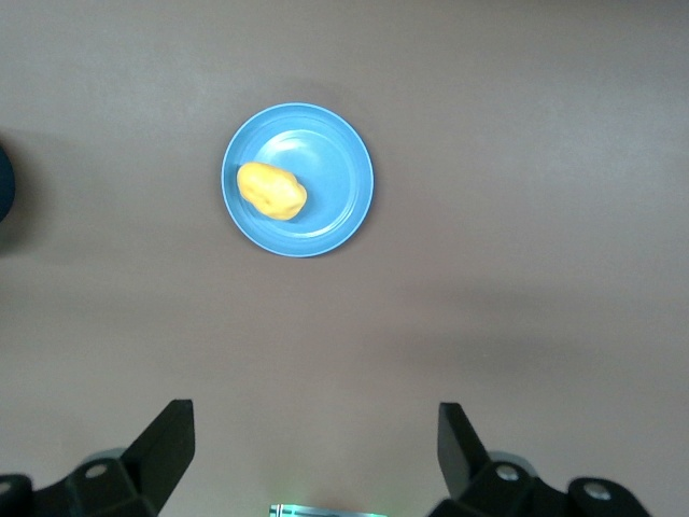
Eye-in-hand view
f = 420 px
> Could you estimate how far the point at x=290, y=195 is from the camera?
514 mm
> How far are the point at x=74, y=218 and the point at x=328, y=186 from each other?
359 mm
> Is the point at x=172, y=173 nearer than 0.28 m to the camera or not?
No
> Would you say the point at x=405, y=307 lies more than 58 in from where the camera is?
No
